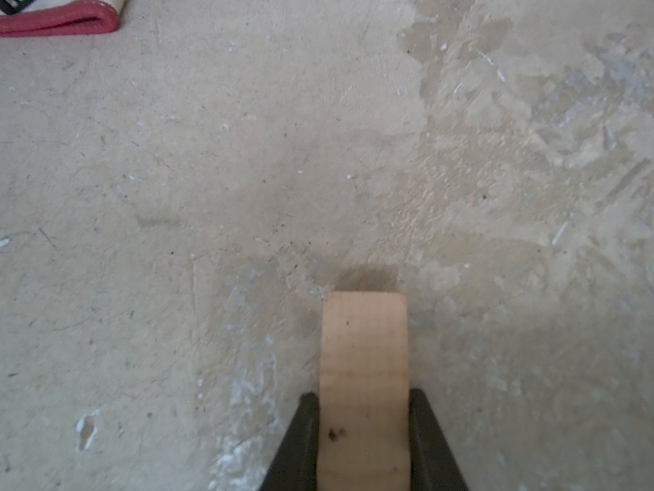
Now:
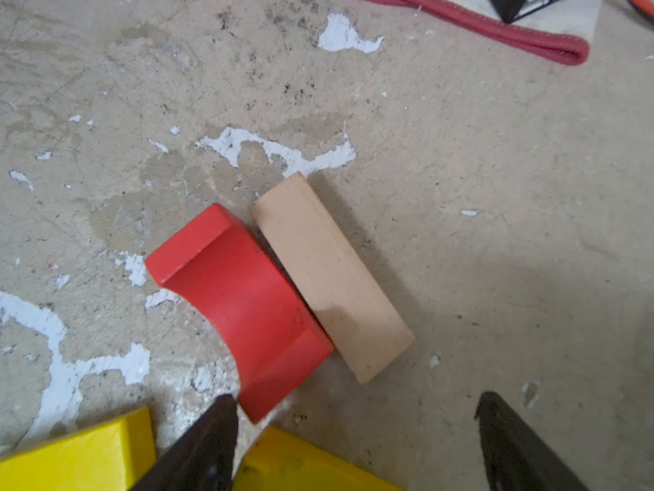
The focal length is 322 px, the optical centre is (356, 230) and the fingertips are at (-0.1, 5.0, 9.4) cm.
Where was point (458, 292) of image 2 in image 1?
out of view
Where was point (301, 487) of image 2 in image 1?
out of view
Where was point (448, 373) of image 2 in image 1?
out of view
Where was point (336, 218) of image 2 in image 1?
out of view
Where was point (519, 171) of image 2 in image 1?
[59, 171]
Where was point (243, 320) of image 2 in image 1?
out of view
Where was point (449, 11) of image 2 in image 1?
out of view
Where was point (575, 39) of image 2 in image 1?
[84, 2]
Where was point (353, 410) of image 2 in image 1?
out of view
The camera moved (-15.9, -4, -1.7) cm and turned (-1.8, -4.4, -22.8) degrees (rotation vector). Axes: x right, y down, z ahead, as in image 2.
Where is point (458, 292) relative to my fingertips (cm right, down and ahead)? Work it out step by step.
Match in image 1: out of view, so can't triangulate
Depth by eye ~ 13.3 cm
Right of the camera ~ 4.2 cm
Down from the camera ~ 2.4 cm
From the fingertips = (right, down, depth) - fingertips = (4.2, 2.4, 13.3) - (-0.1, 5.0, 9.4) = (4.3, -2.6, 3.9) cm
Is that point where the fingertips would close? no
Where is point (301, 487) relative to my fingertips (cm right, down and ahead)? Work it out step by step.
Match in image 1: out of view, so can't triangulate
Depth by eye ~ 9.9 cm
Right of the camera ~ -1.7 cm
Down from the camera ~ 7.4 cm
From the fingertips = (right, down, depth) - fingertips = (-1.7, 7.4, 9.9) - (-0.1, 5.0, 9.4) = (-1.6, 2.4, 0.5) cm
Is that point where the fingertips would close? no
